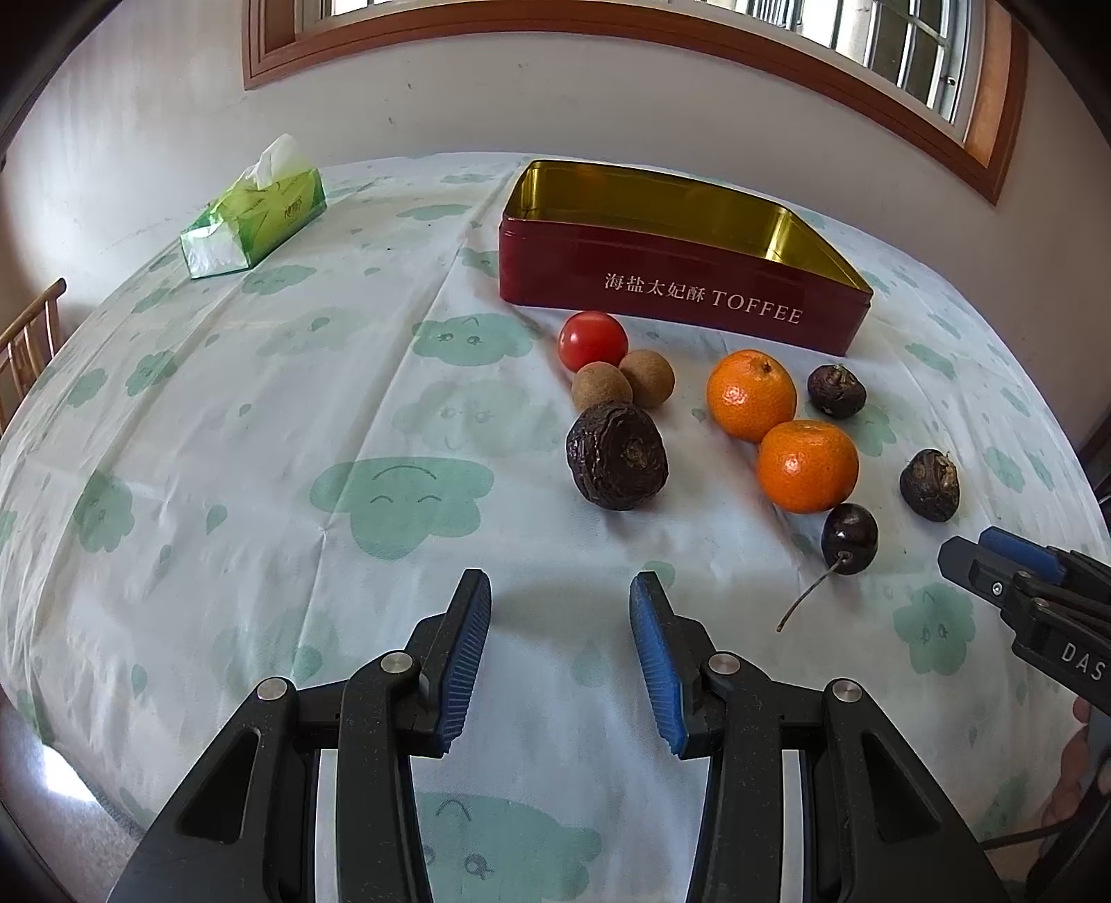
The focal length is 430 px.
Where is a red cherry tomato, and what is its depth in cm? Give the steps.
Position in the image: (591, 337)
Edge pixels: (558, 345), (626, 334)
Apparent size = √((626 − 558)² + (345 − 334)²) = 69 px
Physical size ≈ 3.0 cm
Depth = focal length × physical size ÷ apparent size = 430 × 3.0 ÷ 69 = 18.7 cm
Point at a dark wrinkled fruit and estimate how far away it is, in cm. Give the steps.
Position in the image: (615, 446)
Edge pixels: (597, 404), (635, 506)
Apparent size = √((635 − 597)² + (506 − 404)²) = 109 px
Physical size ≈ 3.6 cm
Depth = focal length × physical size ÷ apparent size = 430 × 3.6 ÷ 109 = 14.2 cm
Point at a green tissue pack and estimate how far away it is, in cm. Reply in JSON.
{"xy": [276, 199], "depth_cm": 26.4}
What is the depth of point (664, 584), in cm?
13.5
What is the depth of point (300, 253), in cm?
27.6
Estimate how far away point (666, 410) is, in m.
0.18
